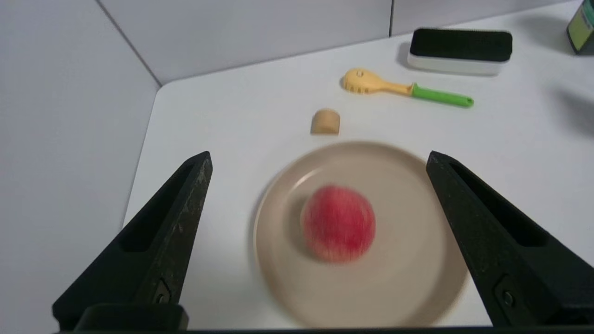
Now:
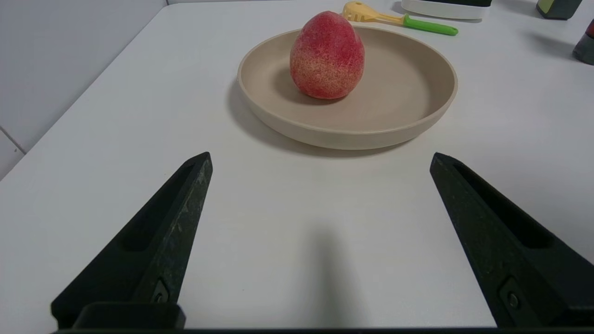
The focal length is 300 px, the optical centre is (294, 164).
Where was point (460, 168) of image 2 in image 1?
on the gripper
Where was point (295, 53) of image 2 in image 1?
[304, 235]
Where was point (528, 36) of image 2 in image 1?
[555, 96]
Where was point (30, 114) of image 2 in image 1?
hidden
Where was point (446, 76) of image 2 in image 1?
hidden
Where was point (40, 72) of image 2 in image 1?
[76, 269]
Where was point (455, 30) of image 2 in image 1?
[470, 101]
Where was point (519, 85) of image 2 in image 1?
[543, 194]
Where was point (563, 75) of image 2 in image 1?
[593, 171]
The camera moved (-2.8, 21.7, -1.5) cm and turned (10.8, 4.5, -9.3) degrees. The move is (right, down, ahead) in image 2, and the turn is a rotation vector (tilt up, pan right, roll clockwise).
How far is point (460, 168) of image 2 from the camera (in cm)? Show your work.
Same point in image 1: it moves with the camera, so can't triangulate
Depth: about 10.7 cm
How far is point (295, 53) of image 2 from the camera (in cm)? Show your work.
Same point in image 1: (304, 235)
Lens distortion: small
Corrected for the turn = (304, 235) rotated by (-10.8, -4.5, 9.3) degrees = (263, 297)
Disparity in y = 297 - 53 = 244 px
Pixels from centre = 297 - 164 = 133 px
Depth = (focal length * move down - pixels from centre * move ahead) / disparity = (300 * 21.7 - 133 * (-1.5)) / 244 = (6510 - (-199.5)) / 244 = 6709.5 / 244 = 27.5 cm
